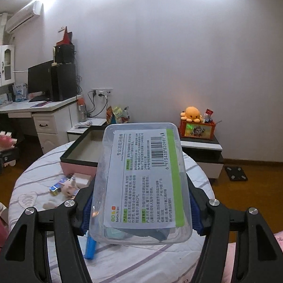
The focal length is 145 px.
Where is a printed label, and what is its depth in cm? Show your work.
Location: (143, 184)
Edge pixels: (107, 180), (179, 178)
Apparent span = √((179 − 107)² + (180 − 178)²) = 72 px
Actual span ≈ 4.6 cm
Depth = focal length × actual span ÷ apparent span = 145 × 4.6 ÷ 72 = 9.3 cm
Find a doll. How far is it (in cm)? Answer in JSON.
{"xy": [70, 186], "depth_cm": 28.8}
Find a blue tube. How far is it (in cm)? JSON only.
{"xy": [90, 247], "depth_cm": 18.0}
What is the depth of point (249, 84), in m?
1.138
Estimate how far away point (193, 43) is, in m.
1.100
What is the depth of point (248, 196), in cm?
105.0
